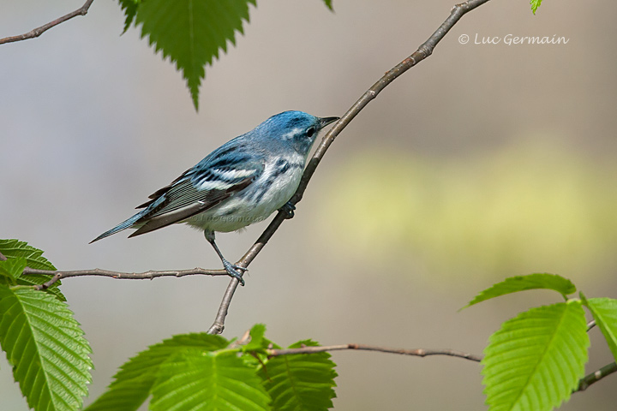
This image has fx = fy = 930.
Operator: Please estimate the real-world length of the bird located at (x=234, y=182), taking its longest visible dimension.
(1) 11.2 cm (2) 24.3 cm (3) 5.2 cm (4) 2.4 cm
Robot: (1) 11.2 cm
